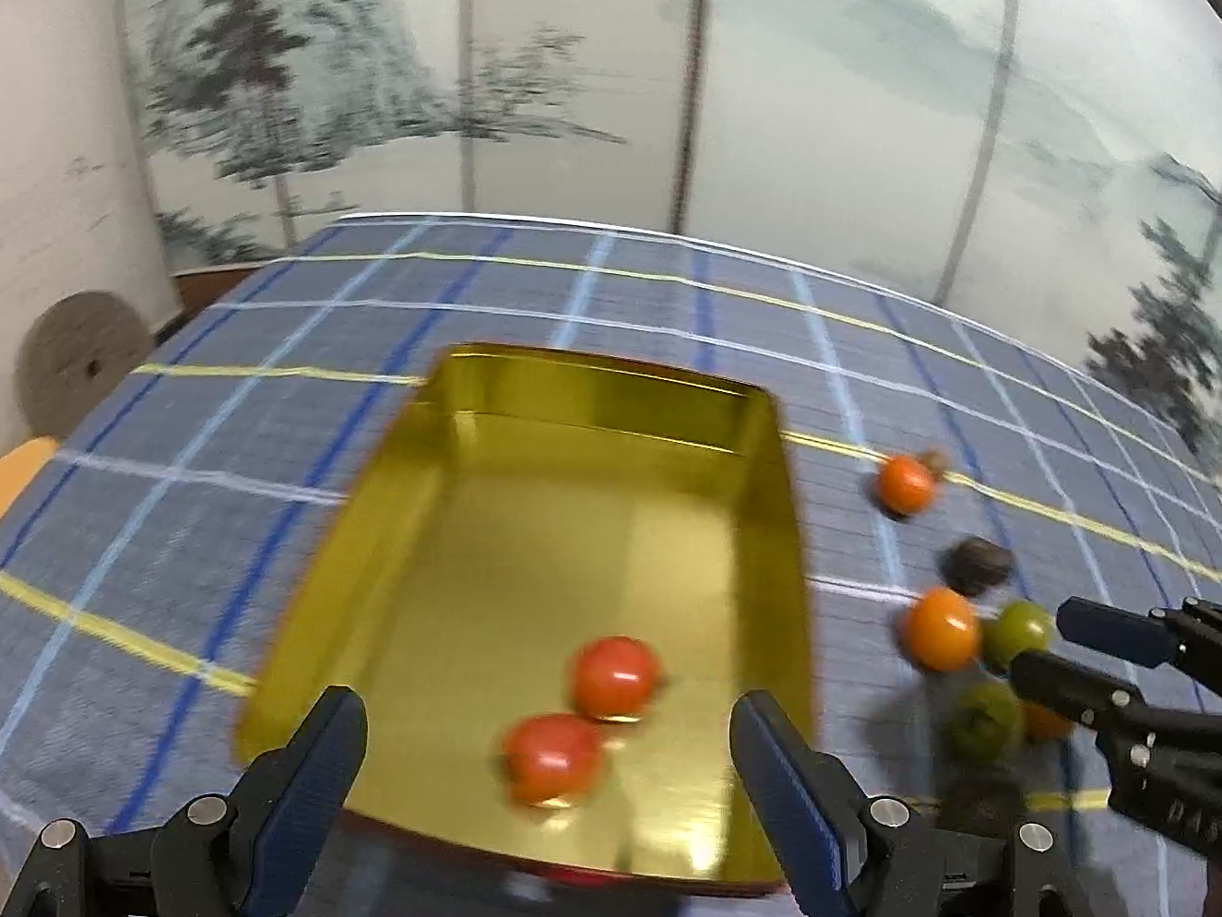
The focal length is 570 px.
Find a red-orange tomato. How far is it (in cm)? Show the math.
Location: (617, 672)
Opposite edges: (573, 677), (660, 677)
Size in pixels = 660 - 573 = 87 px
True size ≈ 3.1 cm
Distance from the camera = focal length · true size / size in pixels = 570 · 3.1 / 87 = 20.3 cm
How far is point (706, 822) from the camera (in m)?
0.180
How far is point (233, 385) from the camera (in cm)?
35.1
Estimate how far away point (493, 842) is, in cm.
17.5
